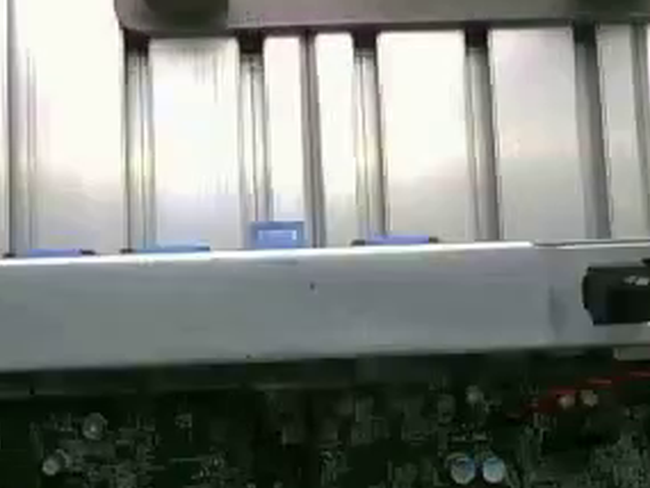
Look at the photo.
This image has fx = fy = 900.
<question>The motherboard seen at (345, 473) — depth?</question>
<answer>Depth: 0.281 meters.</answer>
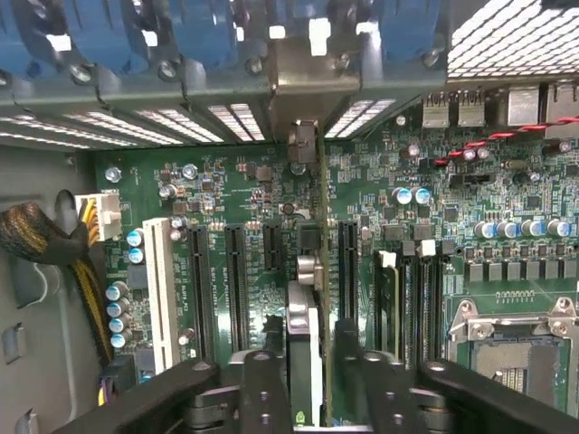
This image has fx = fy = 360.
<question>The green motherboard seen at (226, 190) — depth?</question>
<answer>Depth: 0.194 meters.</answer>
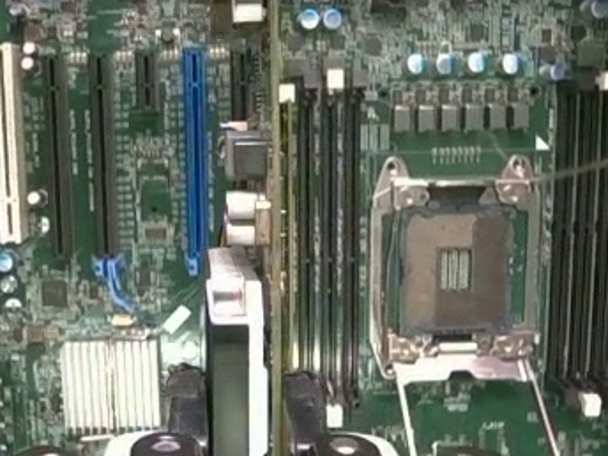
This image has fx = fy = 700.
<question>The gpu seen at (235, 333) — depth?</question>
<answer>Depth: 0.134 meters.</answer>
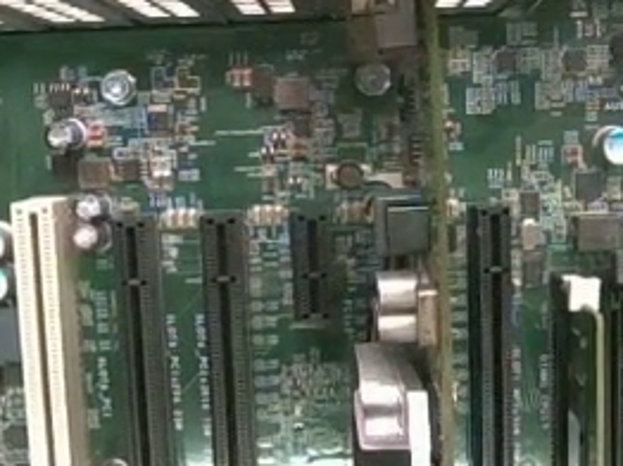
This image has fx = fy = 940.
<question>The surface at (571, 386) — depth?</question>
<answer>Depth: 0.218 meters.</answer>
